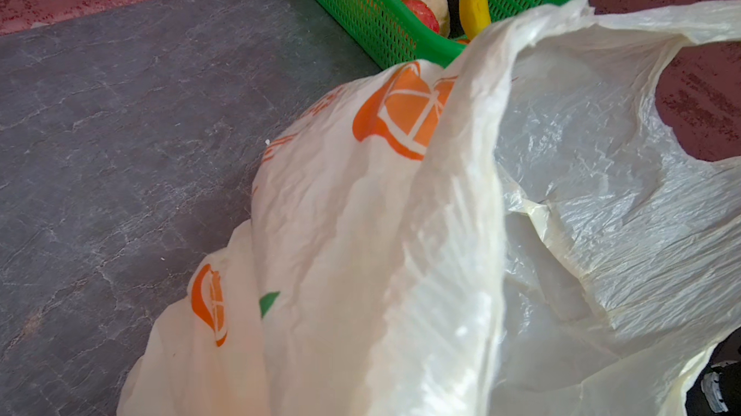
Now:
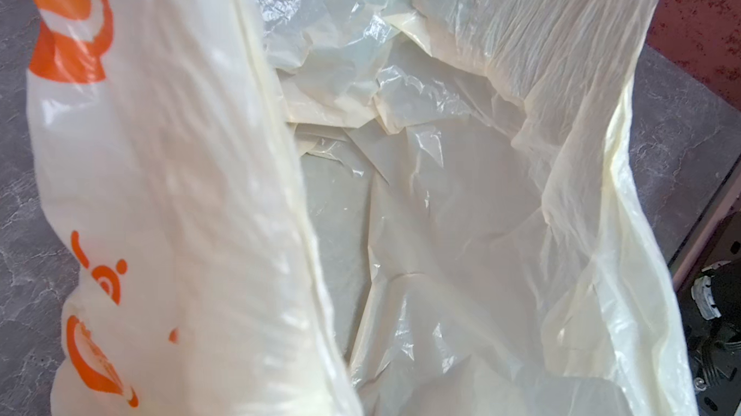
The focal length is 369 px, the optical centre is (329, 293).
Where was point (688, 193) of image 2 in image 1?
hidden
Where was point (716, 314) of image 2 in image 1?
[724, 409]
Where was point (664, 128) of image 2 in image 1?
hidden
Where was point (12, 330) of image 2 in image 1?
[112, 348]
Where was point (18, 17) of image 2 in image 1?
[138, 88]
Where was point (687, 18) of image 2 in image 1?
[700, 139]
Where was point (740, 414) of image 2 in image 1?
out of view
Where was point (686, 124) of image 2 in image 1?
hidden
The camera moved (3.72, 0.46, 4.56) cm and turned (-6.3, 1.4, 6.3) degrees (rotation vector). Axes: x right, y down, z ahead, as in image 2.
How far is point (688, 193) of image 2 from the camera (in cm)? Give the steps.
In image 1: hidden, so can't triangulate
Estimated depth ~ 36.4 cm
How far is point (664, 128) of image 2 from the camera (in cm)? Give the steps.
In image 1: hidden, so can't triangulate
Estimated depth ~ 39.2 cm
